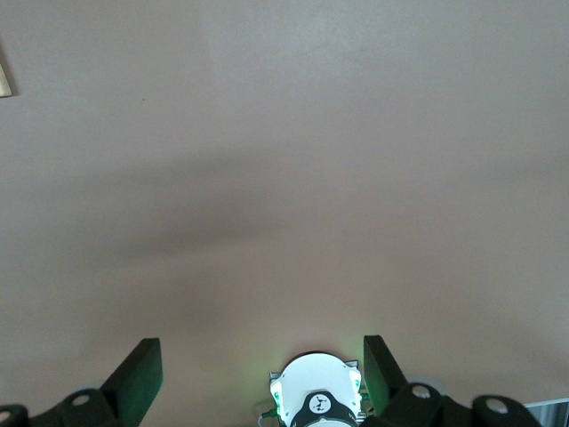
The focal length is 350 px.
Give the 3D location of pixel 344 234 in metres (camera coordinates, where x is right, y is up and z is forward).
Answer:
(0.103, -0.035, 0.611)

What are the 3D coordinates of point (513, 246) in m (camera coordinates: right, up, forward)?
(0.427, -0.060, 0.642)

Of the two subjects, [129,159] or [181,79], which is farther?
[129,159]

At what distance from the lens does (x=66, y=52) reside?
19.15 inches

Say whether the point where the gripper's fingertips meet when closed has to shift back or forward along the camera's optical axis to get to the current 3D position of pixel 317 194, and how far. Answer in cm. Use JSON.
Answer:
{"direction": "forward", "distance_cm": 42.0}

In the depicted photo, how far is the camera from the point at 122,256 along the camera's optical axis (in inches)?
23.53

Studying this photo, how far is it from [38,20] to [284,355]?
0.686m

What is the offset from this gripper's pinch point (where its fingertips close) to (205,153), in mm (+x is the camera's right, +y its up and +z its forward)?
(-118, 158, 384)

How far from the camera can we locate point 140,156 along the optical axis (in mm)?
542

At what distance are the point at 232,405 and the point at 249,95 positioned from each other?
627mm

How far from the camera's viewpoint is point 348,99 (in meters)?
0.533

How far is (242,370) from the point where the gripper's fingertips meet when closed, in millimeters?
601

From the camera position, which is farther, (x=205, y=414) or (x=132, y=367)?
(x=205, y=414)

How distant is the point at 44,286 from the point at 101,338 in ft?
0.466

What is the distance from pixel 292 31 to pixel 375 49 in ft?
0.414

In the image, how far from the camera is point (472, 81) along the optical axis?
1.758 ft

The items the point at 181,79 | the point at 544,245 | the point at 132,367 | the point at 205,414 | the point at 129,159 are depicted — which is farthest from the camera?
the point at 205,414

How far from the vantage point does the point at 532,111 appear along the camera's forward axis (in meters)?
0.558

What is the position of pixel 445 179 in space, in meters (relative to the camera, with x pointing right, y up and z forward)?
(0.273, 0.061, 0.589)

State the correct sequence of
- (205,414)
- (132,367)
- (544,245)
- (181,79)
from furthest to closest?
(205,414), (544,245), (181,79), (132,367)

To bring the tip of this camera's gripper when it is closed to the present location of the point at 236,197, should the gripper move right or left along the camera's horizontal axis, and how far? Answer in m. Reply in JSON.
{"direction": "left", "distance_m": 0.072}

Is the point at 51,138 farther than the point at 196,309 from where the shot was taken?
No

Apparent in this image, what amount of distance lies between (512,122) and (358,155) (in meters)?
0.260

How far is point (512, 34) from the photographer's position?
516 mm

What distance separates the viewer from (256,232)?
1.967 feet

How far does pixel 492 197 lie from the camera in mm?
606

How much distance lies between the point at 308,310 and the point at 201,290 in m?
0.205
